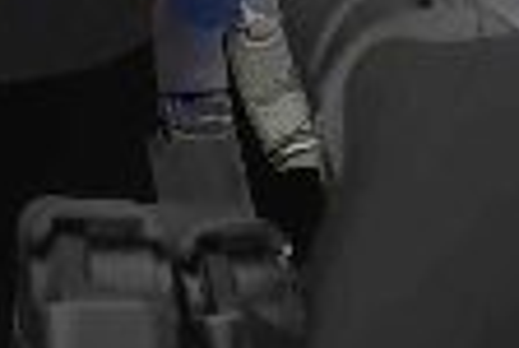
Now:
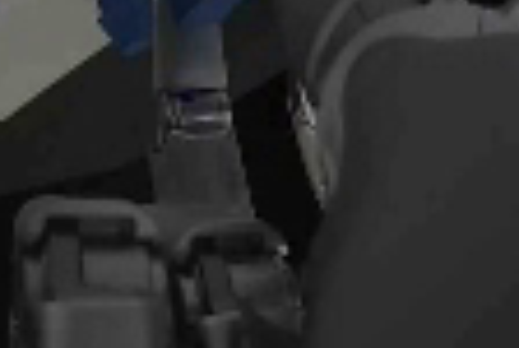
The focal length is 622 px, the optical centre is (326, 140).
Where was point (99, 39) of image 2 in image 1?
out of view
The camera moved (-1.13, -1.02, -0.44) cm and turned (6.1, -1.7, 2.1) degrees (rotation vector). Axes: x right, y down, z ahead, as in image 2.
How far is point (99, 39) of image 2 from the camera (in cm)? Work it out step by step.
In image 1: out of view, so can't triangulate
Estimated depth ≈ 28.5 cm
